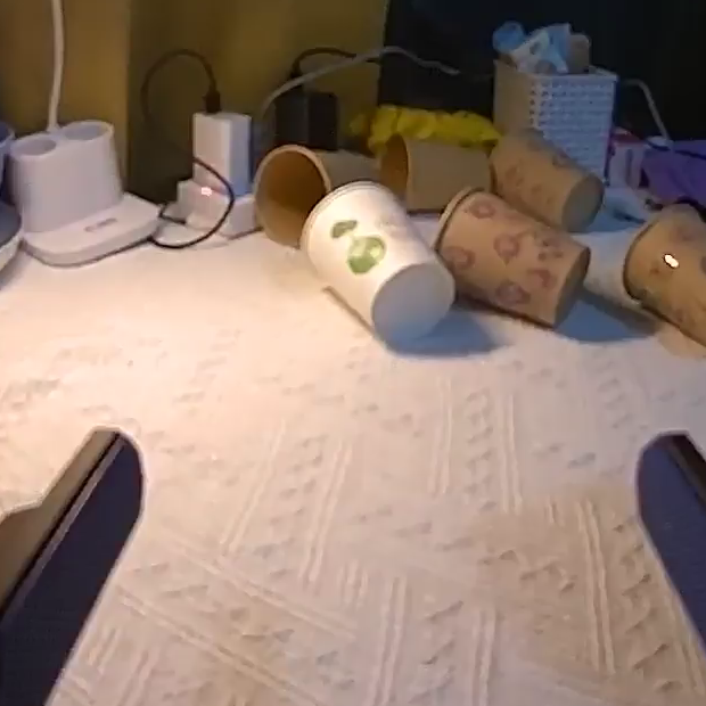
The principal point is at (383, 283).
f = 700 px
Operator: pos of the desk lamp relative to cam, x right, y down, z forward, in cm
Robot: (-23.2, -4.0, 48.8)
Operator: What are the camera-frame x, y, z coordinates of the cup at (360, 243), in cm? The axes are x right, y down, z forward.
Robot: (-1.4, -0.9, 39.5)
